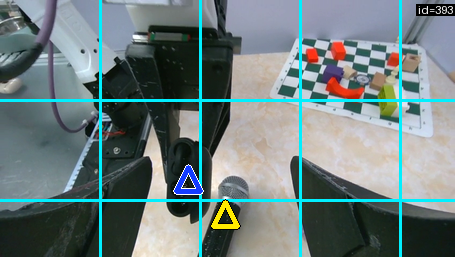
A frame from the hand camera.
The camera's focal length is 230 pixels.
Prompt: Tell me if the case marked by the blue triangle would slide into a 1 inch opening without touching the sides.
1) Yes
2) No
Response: 2

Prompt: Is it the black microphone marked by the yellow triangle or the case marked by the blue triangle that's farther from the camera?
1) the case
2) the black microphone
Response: 2

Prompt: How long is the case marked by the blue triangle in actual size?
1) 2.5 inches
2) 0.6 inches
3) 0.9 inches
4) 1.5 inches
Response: 1

